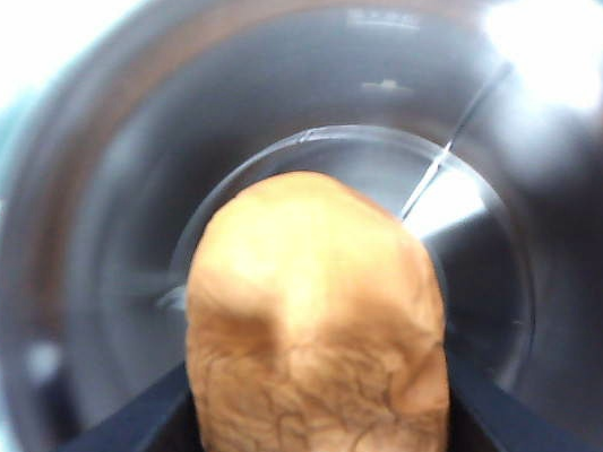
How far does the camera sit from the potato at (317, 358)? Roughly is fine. 3 inches
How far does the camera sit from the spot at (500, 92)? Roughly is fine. 7 inches
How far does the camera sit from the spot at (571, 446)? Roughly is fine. 3 inches
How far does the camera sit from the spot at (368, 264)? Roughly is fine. 3 inches
